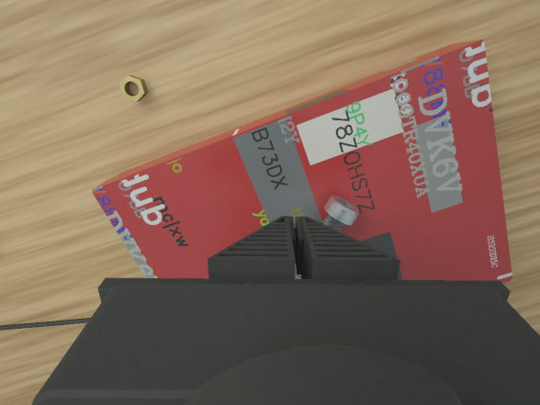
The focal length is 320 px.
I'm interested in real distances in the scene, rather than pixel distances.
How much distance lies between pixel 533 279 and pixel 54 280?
36.4cm

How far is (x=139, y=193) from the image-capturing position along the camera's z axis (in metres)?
0.185

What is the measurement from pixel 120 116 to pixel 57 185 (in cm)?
6.7

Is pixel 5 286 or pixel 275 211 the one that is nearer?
pixel 275 211

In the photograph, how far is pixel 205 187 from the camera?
7.23 inches

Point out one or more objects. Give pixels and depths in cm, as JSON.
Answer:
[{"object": "nut", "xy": [127, 91], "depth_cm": 18.6}, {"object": "book", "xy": [347, 150], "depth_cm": 17.5}]

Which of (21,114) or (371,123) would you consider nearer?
(371,123)

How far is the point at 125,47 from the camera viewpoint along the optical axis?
0.181 meters

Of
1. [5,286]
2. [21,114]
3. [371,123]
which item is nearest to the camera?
[371,123]

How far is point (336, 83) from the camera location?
0.189 meters

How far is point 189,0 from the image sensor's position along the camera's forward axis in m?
0.172

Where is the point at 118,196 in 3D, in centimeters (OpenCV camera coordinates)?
(-8.7, -0.4, 18.6)

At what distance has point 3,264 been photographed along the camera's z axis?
237mm

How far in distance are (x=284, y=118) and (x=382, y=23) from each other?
0.259 ft

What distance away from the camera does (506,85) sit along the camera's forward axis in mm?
189

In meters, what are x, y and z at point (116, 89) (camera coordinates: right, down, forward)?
(-0.092, -0.068, 0.190)

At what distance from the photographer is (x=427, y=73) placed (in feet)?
0.525

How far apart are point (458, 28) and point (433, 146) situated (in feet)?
0.230
